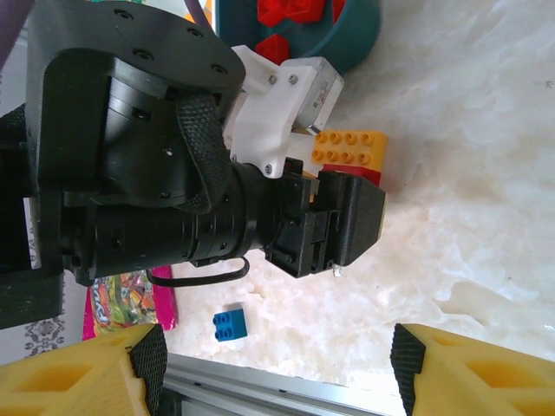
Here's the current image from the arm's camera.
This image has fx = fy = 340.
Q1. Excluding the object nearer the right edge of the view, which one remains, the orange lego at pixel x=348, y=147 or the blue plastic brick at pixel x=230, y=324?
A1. the blue plastic brick

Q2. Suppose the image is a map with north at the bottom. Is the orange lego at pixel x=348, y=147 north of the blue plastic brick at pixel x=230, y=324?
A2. no

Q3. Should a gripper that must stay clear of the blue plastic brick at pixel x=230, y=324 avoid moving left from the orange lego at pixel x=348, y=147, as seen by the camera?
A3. yes

